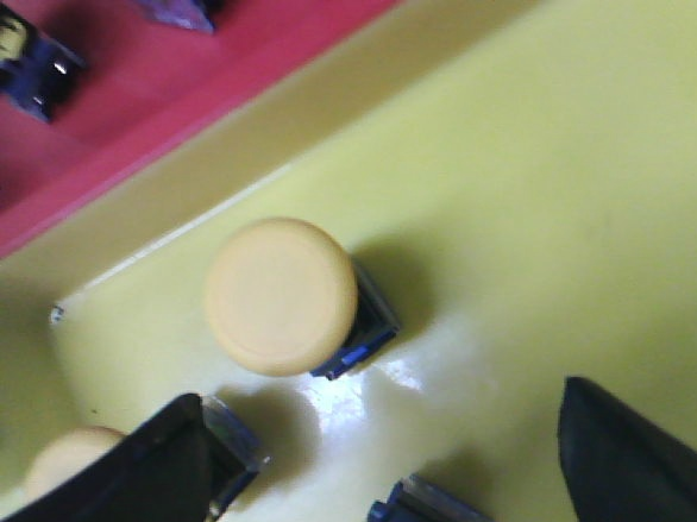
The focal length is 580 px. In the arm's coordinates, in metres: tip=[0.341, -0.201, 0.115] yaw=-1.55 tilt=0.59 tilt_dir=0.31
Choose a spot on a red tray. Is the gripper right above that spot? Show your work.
Red tray: at (159, 82)
Spot straight below the gripper: (441, 415)
Gap right in the image ≈ -0.105 m
Gap up in the image ≈ 0.132 m
Image right, in the arm's axes = (cos(yaw), sin(yaw)) = (cos(-1.55), sin(-1.55)) = (0.021, -1.000)
Image up, in the arm's axes = (-sin(yaw), cos(yaw)) = (1.000, 0.021)
Move = gap right * image right + gap up * image up = -0.105 * (0.021, -1.000) + 0.132 * (1.000, 0.021) = (0.130, 0.108) m
Goal = tip + move = (0.341, -0.201) + (0.130, 0.108) = (0.471, -0.093) m
Length of the move = sqrt(0.130^2 + 0.108^2) = 0.169 m
Lined up (within 0.02 m)? 0.169 >= 0.02, so no
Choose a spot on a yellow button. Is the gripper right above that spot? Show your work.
Yellow button: at (281, 285)
Spot straight below the gripper: (441, 415)
Gap right in the image ≈ -0.029 m
Gap up in the image ≈ 0.035 m
Image right, in the arm's axes = (cos(yaw), sin(yaw)) = (cos(-1.55), sin(-1.55)) = (0.021, -1.000)
Image up, in the arm's axes = (-sin(yaw), cos(yaw)) = (1.000, 0.021)
Move = gap right * image right + gap up * image up = -0.029 * (0.021, -1.000) + 0.035 * (1.000, 0.021) = (0.034, 0.030) m
Goal = tip + move = (0.341, -0.201) + (0.034, 0.030) = (0.375, -0.171) m
Length of the move = sqrt(0.034^2 + 0.030^2) = 0.045 m
Lined up (within 0.02 m)? 0.045 >= 0.02, so no
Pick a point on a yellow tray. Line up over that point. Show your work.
Yellow tray: at (538, 169)
Spot straight below the gripper: (441, 415)
Gap right in the image ≈ 0.039 m
Gap up in the image ≈ 0.086 m
Image right, in the arm's axes = (cos(yaw), sin(yaw)) = (cos(-1.55), sin(-1.55)) = (0.021, -1.000)
Image up, in the arm's axes = (-sin(yaw), cos(yaw)) = (1.000, 0.021)
Move = gap right * image right + gap up * image up = 0.039 * (0.021, -1.000) + 0.086 * (1.000, 0.021) = (0.087, -0.037) m
Goal = tip + move = (0.341, -0.201) + (0.087, -0.037) = (0.428, -0.238) m
Length of the move = sqrt(0.087^2 + (-0.037)^2) = 0.095 m
Lined up already (within 0.02 m)? 0.095 >= 0.02, so no
